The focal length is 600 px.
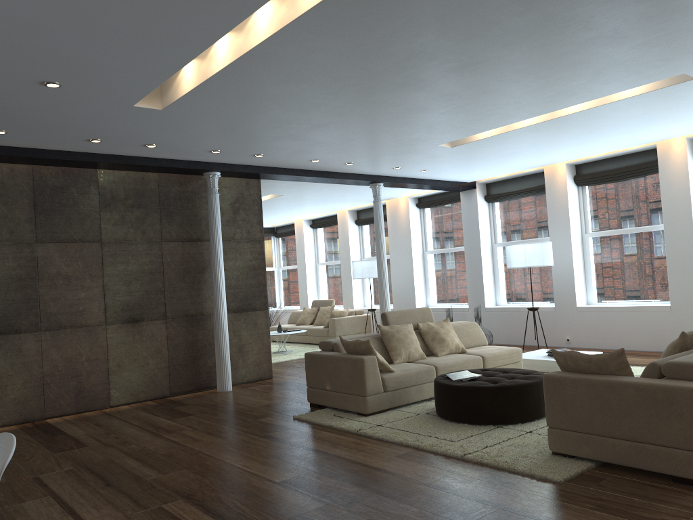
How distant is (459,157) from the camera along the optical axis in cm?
862

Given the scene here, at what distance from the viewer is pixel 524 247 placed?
900cm

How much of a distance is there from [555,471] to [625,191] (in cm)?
674

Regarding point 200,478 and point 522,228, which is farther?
point 522,228

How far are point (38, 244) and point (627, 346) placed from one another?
8193mm

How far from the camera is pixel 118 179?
748 centimetres

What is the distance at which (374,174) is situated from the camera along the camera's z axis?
31.3ft

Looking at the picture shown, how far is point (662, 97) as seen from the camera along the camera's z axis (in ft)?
20.2

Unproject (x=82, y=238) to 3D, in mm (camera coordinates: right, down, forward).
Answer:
(-3153, -254, 7160)

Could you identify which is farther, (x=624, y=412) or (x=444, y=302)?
(x=444, y=302)

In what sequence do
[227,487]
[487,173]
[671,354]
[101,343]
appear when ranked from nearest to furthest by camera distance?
[227,487]
[671,354]
[101,343]
[487,173]

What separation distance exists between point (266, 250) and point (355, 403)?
1156 centimetres

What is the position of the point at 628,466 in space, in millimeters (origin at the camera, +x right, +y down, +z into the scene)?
(1844, 1352, 3926)

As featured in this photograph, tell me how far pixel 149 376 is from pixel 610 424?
5585 millimetres

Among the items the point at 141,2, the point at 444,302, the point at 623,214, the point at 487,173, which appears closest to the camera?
the point at 141,2

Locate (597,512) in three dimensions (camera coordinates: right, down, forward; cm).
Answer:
(136, 136, 324)

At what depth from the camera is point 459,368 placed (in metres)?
6.61

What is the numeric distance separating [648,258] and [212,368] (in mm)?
6630

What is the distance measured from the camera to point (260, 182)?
958 centimetres

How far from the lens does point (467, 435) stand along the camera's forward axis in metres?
4.87

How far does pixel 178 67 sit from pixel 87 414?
175 inches

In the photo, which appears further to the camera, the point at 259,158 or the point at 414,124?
the point at 259,158

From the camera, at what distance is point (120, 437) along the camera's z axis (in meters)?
5.71
